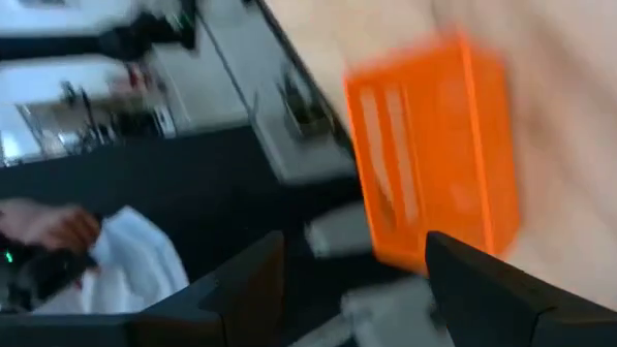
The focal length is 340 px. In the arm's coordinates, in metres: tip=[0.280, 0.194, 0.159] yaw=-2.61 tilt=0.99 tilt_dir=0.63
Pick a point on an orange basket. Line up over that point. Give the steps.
Orange basket: at (428, 96)
Going straight down, the gripper lands at: (589, 151)
Gap right in the picture ~ -0.118 m
Gap up in the picture ~ 0.014 m
Picture right, in the arm's axes = (cos(yaw), sin(yaw)) = (cos(-2.61), sin(-2.61)) = (-0.862, -0.507)
Picture up, in the arm's axes = (-sin(yaw), cos(yaw)) = (0.507, -0.862)
Move = gap right * picture right + gap up * picture up = -0.118 * (-0.862, -0.507) + 0.014 * (0.507, -0.862) = (0.109, 0.048) m
Goal = tip + move = (0.280, 0.194) + (0.109, 0.048) = (0.389, 0.242) m
Length of the move = sqrt(0.109**2 + 0.048**2) = 0.119 m
Lined up before moving (within 0.02 m)? 0.119 >= 0.02, so no
